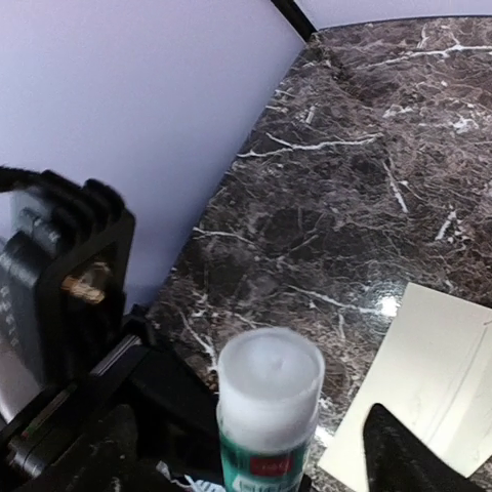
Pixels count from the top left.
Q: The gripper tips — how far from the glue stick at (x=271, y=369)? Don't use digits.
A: Four centimetres.
